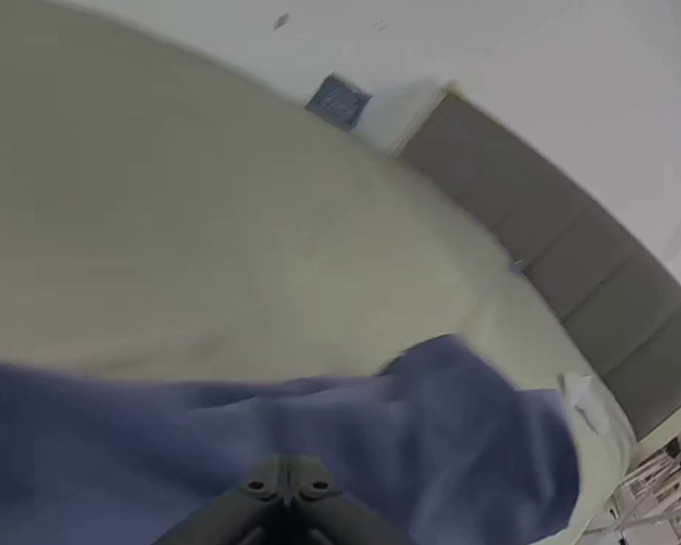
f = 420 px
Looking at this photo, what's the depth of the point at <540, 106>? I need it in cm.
The distance from the camera to the point at <540, 106> is 163.9 centimetres.
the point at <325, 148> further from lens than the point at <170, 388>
yes
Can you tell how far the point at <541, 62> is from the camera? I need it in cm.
In this image, the depth of the point at <541, 62> is roughly 146.9 centimetres.
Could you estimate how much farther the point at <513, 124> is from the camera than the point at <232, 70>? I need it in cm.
With the point at <232, 70> set to zero depth, the point at <513, 124> sits at 68.5 centimetres.
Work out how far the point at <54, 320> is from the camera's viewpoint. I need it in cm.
The camera is separated from the point at <54, 320> by 18.2 centimetres.
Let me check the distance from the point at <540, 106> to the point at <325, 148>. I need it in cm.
The 3D distance between the point at <540, 106> and the point at <325, 148> comes to 132.0 centimetres.
